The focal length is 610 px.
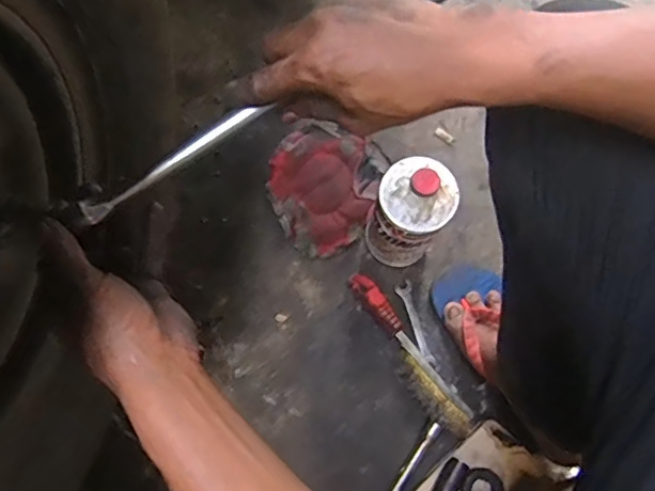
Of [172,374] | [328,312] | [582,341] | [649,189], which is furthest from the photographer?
[328,312]

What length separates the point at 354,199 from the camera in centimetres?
81.6

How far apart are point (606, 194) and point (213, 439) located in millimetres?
299

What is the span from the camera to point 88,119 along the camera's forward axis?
52.6cm

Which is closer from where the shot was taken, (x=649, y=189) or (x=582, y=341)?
(x=649, y=189)

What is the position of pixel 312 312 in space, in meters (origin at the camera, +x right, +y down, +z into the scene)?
(-0.020, 0.087, 0.800)

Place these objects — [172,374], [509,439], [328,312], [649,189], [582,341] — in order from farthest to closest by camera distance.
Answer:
[328,312] > [509,439] > [582,341] > [649,189] > [172,374]

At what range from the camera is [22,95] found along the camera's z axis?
46.8 cm

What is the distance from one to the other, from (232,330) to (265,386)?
0.085m

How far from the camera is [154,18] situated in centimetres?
55.0

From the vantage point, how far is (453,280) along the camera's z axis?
81.4 centimetres

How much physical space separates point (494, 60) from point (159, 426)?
0.925 feet

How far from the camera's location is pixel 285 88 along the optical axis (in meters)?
0.378

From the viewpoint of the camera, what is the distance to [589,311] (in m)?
0.444

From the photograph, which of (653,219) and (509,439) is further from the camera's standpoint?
(509,439)

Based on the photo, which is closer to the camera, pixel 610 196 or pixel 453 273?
pixel 610 196

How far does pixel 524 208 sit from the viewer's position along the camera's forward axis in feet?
1.470

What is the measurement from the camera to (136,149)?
58.9 centimetres

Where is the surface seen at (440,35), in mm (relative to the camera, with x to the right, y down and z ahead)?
(66, -122, 360)

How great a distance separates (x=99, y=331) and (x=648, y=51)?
0.343 meters

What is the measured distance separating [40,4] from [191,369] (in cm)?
27.6

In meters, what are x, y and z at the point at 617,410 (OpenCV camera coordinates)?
(0.205, 0.117, 0.437)

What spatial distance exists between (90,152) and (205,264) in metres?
0.302
